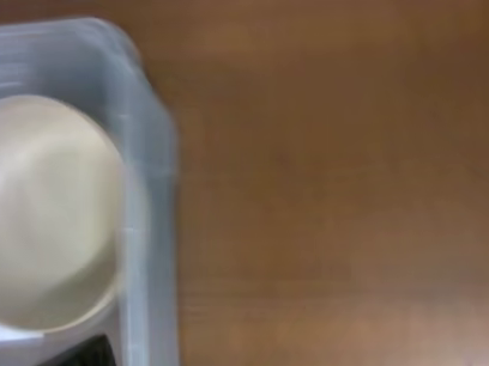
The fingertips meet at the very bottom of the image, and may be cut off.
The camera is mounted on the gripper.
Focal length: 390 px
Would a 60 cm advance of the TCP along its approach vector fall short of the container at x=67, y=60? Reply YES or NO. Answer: NO
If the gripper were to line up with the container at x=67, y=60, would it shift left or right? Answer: Left
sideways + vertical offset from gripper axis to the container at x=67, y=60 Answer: Left 19.6 cm, then up 5.5 cm
